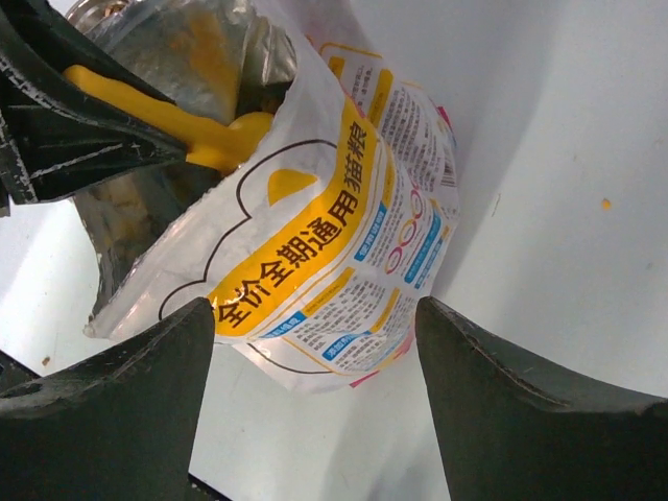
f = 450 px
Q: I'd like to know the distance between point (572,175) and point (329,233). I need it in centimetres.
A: 31.9 cm
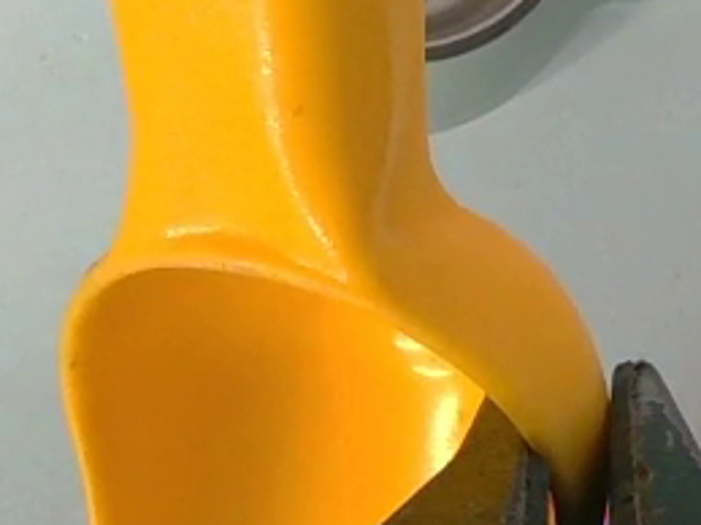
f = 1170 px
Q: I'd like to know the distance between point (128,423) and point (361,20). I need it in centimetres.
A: 5.7 cm
